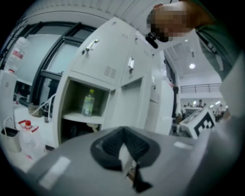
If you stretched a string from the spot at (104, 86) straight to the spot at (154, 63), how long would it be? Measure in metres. Straight line: 0.683 metres.
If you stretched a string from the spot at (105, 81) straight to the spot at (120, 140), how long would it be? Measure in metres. Straight line: 0.288 metres.
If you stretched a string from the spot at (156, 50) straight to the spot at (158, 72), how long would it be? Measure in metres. Straight line: 0.459 metres.
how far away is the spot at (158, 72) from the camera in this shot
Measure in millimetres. The spot at (158, 72) sits about 659 millimetres away.
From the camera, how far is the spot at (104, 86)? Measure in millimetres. Maybe 305 millimetres.
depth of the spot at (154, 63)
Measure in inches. It's 23.9 inches away.
